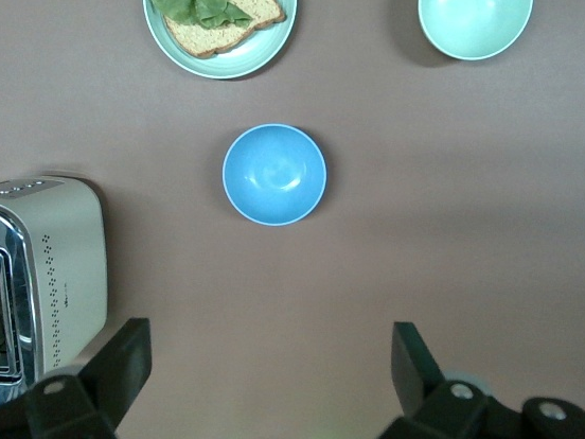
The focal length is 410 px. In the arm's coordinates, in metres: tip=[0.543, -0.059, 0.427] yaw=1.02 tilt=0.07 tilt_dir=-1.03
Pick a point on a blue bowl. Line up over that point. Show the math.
Blue bowl: at (275, 176)
Where the gripper would land: (300, 188)
Offset right in the picture ≈ -0.036 m
Offset up in the picture ≈ 0.015 m
Picture right, in the arm's axes = (cos(yaw), sin(yaw)) = (cos(1.02), sin(1.02)) = (0.523, 0.852)
Picture up, in the arm's axes = (-sin(yaw), cos(yaw)) = (-0.852, 0.523)
Move = offset right × picture right + offset up × picture up = -0.036 × (0.523, 0.852) + 0.015 × (-0.852, 0.523) = (-0.032, -0.023) m
Target = tip + move = (0.543, -0.059) + (-0.032, -0.023) = (0.511, -0.082) m
Distance to move = √((-0.032)² + (-0.023)²) = 0.039 m
Lined up to begin with (within 0.02 m)? 0.039 ≥ 0.02, so no
